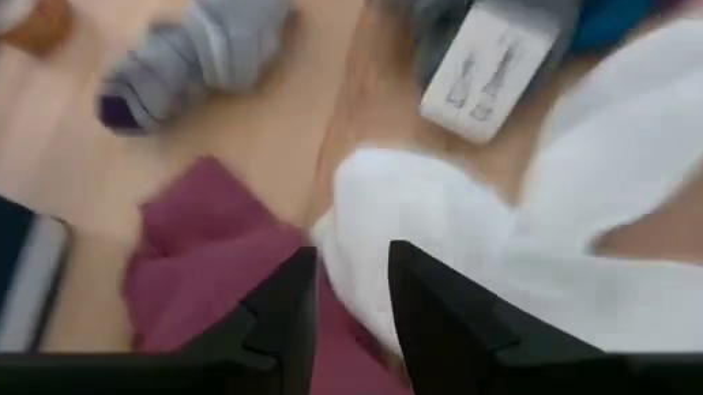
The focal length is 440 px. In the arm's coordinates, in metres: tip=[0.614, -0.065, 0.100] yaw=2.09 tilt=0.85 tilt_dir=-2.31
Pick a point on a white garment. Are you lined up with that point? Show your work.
White garment: at (636, 127)
Going straight down, the gripper lands at: (410, 322)
Gap right in the image ≈ 0.090 m
Gap up in the image ≈ 0.056 m
Image right, in the arm's axes = (cos(yaw), sin(yaw)) = (cos(2.09), sin(2.09)) = (-0.496, 0.868)
Image up, in the arm's axes = (-sin(yaw), cos(yaw)) = (-0.868, -0.496)
Move = gap right × image right + gap up × image up = 0.090 × (-0.496, 0.868) + 0.056 × (-0.868, -0.496) = (-0.093, 0.050) m
Goal = tip + move = (0.614, -0.065) + (-0.093, 0.050) = (0.521, -0.015) m
Distance to move = √((-0.093)² + 0.050²) = 0.106 m
Lined up (within 0.02 m)? 0.106 ≥ 0.02, so no
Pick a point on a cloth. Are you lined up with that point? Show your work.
Cloth: at (210, 52)
Going straight down, the gripper lands at: (410, 322)
Gap right in the image ≈ -0.087 m
Gap up in the image ≈ 0.140 m
Image right, in the arm's axes = (cos(yaw), sin(yaw)) = (cos(2.09), sin(2.09)) = (-0.496, 0.868)
Image up, in the arm's axes = (-sin(yaw), cos(yaw)) = (-0.868, -0.496)
Move = gap right × image right + gap up × image up = -0.087 × (-0.496, 0.868) + 0.140 × (-0.868, -0.496) = (-0.078, -0.145) m
Goal = tip + move = (0.614, -0.065) + (-0.078, -0.145) = (0.536, -0.210) m
Distance to move = √((-0.078)² + (-0.145)²) = 0.165 m
Lined up (within 0.02 m)? 0.165 ≥ 0.02, so no
